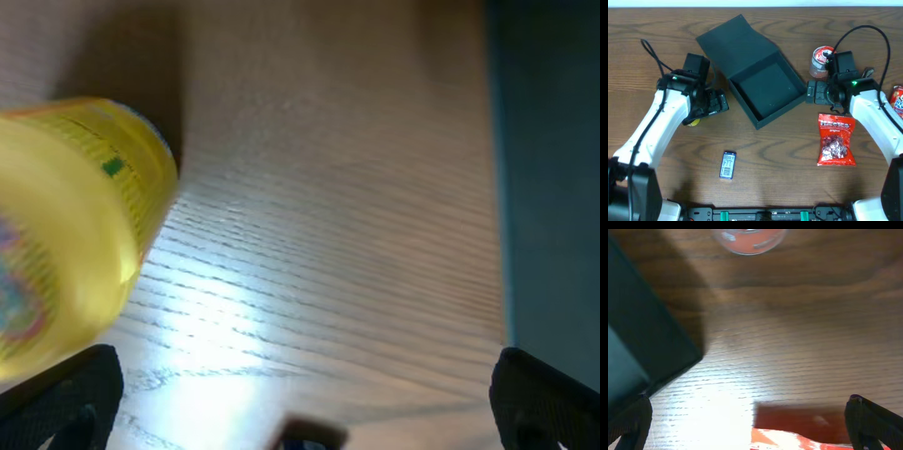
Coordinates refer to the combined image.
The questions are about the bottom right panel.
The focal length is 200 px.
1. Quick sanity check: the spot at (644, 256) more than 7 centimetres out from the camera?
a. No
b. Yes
b.
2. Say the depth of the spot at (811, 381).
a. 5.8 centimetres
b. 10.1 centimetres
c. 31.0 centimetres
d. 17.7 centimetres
d.
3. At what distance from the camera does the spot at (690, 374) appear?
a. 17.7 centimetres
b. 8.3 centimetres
a.
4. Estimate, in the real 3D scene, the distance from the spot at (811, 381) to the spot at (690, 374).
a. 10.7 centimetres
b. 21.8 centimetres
a.
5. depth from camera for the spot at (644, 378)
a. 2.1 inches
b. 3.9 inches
b.
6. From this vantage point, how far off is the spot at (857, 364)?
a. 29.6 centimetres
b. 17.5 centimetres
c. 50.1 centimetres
b.
